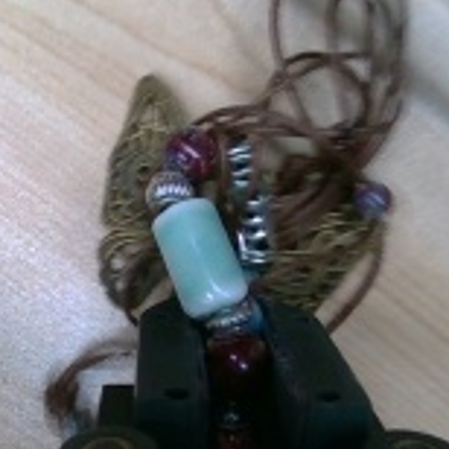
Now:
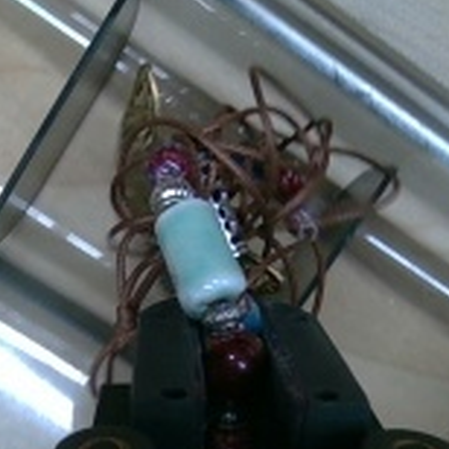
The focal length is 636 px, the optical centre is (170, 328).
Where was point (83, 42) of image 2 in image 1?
out of view
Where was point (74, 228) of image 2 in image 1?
out of view
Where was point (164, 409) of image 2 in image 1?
on the gripper
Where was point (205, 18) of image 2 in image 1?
out of view
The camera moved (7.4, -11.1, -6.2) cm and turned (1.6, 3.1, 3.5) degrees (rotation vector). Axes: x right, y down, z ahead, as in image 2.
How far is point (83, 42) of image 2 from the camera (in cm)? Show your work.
In image 1: out of view, so can't triangulate
Estimated depth ≈ 13.7 cm
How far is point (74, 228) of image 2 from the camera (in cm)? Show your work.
In image 1: out of view, so can't triangulate
Estimated depth ≈ 14.5 cm
